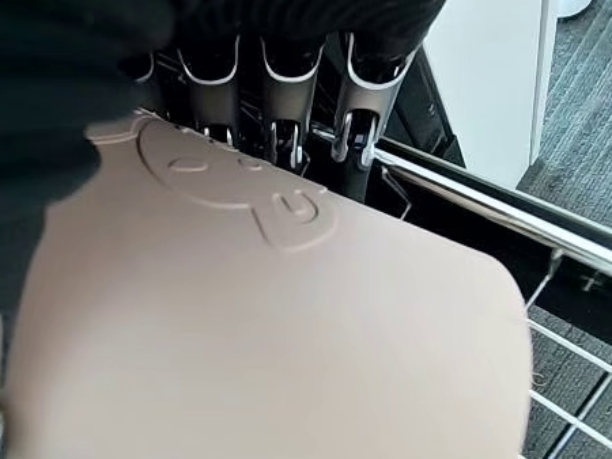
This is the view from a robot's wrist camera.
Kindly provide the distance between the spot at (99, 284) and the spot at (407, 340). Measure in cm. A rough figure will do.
6 centimeters.
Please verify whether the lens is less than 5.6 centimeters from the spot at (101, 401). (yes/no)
No.
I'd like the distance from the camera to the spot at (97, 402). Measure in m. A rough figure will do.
0.08 meters.
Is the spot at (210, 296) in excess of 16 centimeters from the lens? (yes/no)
No.
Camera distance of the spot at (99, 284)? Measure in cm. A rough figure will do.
8 centimeters.
